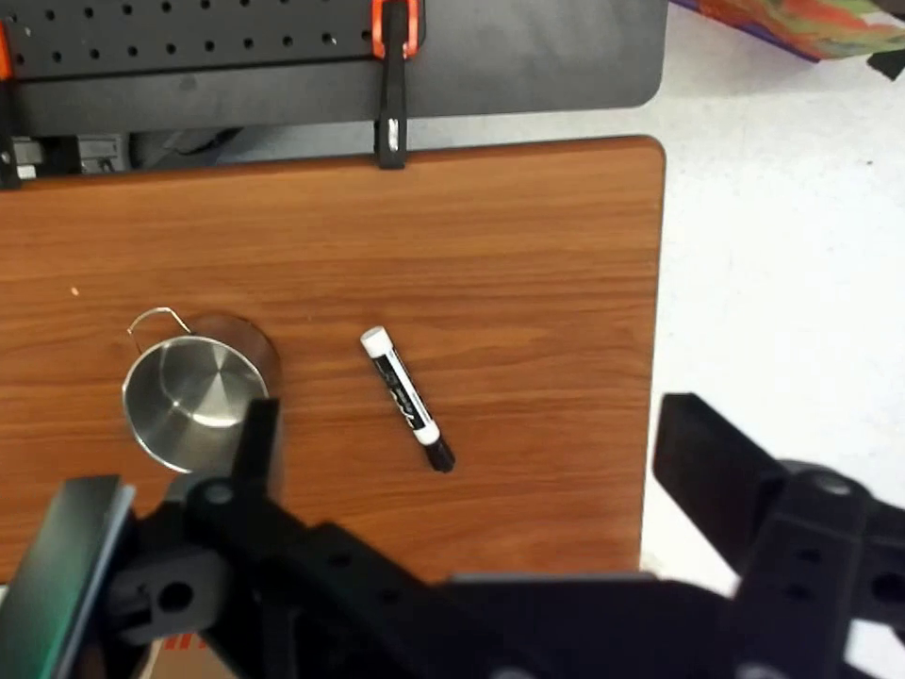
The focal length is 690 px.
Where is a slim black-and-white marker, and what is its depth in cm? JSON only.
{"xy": [375, 340], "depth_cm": 49.4}
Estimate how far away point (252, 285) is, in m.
0.495
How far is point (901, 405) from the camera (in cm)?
134.3
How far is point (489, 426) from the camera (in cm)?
52.2
